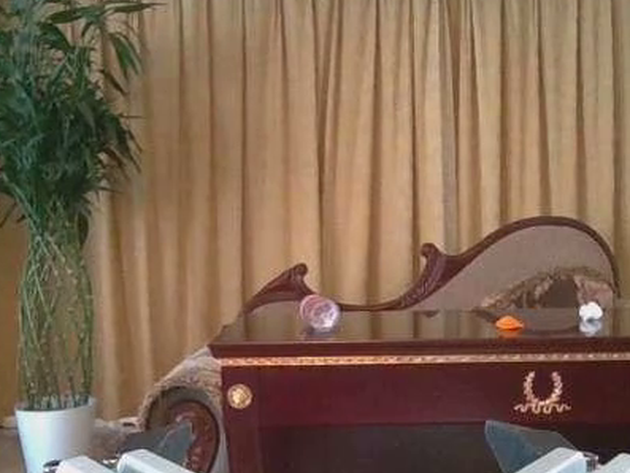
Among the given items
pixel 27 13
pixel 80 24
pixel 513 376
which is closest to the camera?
pixel 513 376

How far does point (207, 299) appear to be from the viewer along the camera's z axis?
10.686 ft

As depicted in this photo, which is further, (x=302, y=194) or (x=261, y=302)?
(x=302, y=194)

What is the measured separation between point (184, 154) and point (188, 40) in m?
0.581

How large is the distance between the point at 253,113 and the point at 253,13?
1.653ft

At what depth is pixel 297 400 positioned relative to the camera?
1105 mm

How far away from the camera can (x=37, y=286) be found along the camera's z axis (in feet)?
8.276

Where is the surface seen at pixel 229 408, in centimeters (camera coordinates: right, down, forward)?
(-15.4, 31.0, 109.9)

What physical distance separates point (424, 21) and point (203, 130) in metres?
1.250

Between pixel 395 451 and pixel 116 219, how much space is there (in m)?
2.271

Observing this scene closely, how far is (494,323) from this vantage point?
4.094ft

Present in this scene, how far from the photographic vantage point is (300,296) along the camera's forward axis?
266.8 centimetres

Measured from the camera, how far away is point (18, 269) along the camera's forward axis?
3228 millimetres

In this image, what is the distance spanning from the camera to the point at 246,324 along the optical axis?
4.306ft

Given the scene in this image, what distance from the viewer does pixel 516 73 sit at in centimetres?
329.6

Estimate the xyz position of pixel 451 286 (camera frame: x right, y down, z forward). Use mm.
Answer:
(587, 218, 2687)

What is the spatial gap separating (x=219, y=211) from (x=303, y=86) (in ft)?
2.527

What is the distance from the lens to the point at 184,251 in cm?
326.2

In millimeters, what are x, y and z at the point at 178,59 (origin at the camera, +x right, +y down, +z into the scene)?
(-699, -901, 3276)

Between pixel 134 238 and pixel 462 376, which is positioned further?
pixel 134 238

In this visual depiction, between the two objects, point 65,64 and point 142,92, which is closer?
point 65,64

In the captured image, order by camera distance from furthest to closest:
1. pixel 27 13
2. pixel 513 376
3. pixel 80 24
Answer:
pixel 80 24, pixel 27 13, pixel 513 376

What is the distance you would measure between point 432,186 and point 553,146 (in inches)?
26.40
